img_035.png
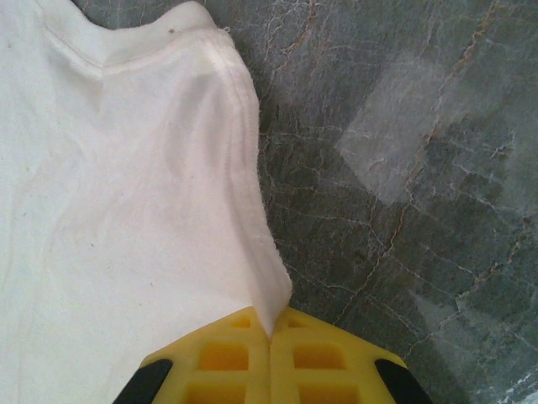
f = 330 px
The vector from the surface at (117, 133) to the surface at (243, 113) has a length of 0.087 meters.
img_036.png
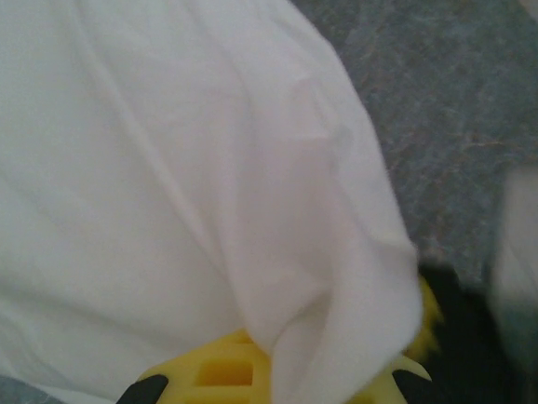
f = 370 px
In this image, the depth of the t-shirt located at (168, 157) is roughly 0.254 meters.
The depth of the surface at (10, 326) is 0.217 meters.
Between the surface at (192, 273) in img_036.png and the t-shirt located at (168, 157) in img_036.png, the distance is 0.082 meters.
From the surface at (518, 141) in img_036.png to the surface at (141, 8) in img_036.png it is 0.376 meters.
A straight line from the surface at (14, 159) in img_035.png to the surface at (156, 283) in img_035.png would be 0.156 meters long.
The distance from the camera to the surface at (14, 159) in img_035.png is 0.244 meters.
